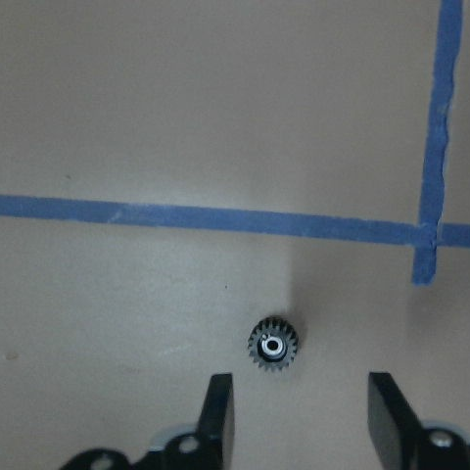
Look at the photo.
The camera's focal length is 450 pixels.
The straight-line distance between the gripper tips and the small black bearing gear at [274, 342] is 49 mm.
